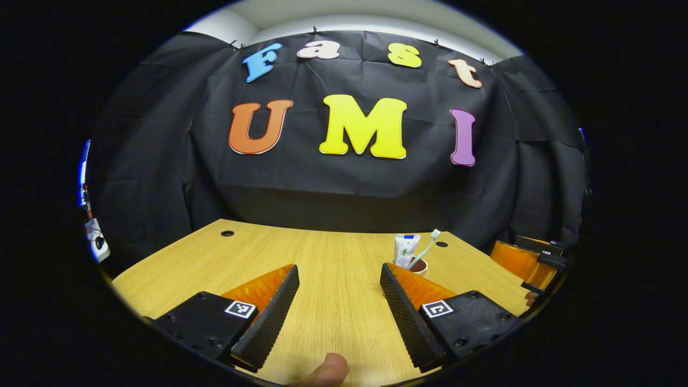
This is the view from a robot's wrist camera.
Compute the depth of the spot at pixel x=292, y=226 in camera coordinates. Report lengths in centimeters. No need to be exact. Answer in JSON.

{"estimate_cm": 61}

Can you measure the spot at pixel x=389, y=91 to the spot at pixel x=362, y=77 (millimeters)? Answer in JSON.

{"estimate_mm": 126}

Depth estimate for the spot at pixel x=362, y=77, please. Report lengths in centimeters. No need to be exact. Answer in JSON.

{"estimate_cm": 51}

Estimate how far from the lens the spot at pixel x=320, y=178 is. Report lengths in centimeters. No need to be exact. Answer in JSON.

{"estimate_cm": 58}

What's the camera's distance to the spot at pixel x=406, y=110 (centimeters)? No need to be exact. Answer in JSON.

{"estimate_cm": 54}

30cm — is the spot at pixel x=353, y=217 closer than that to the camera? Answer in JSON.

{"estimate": false}

